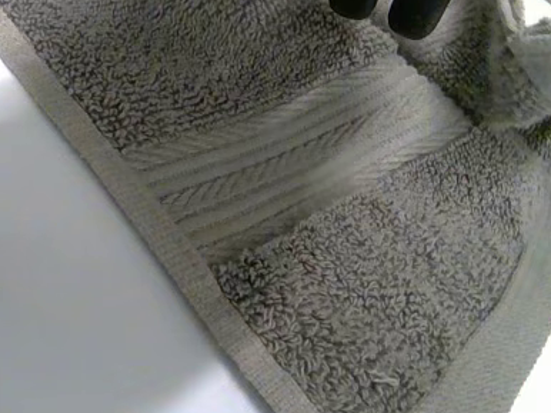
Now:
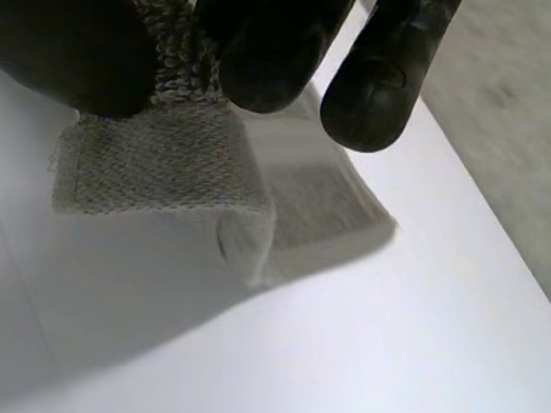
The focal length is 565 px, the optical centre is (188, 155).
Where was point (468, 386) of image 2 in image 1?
out of view
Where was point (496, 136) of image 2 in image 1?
out of view
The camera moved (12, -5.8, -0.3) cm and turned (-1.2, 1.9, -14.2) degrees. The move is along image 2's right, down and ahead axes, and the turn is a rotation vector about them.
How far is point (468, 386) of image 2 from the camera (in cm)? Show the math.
Same point in image 1: out of view, so can't triangulate
Depth ~ 38.7 cm
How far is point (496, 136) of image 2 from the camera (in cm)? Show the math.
Same point in image 1: out of view, so can't triangulate
Depth ~ 59.5 cm
